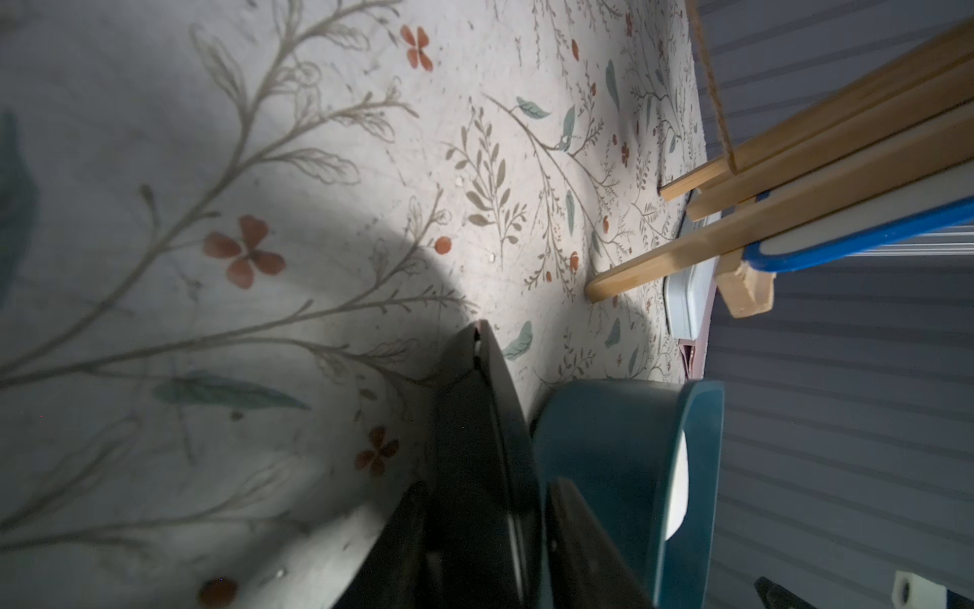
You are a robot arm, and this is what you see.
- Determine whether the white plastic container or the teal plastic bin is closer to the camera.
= teal plastic bin
